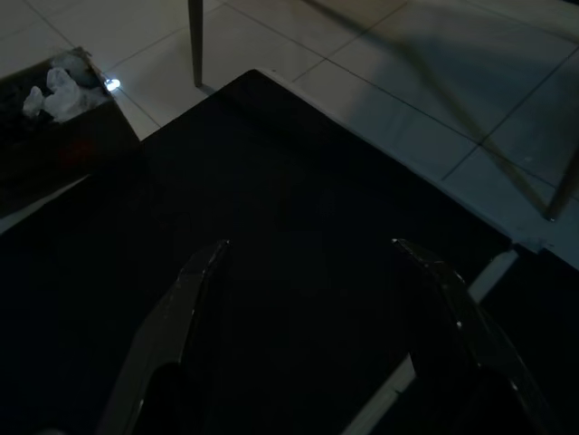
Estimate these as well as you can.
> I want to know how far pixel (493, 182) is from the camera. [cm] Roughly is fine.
Around 92 centimeters
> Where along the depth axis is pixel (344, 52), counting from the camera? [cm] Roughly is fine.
Around 124 centimeters
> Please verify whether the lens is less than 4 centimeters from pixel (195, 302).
No
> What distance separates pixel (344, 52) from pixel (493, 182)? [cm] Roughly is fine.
Around 65 centimeters
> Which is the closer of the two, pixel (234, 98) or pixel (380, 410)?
Pixel (380, 410)
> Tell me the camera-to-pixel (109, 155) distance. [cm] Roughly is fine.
Around 100 centimeters
